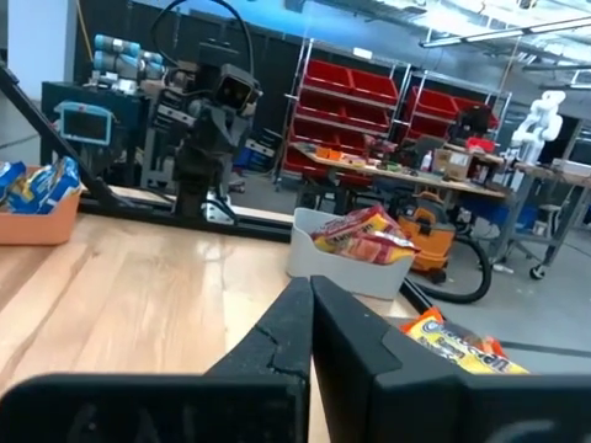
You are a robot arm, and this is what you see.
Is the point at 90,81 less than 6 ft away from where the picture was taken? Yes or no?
no
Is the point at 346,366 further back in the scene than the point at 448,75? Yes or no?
no
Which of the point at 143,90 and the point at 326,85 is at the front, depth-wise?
the point at 143,90
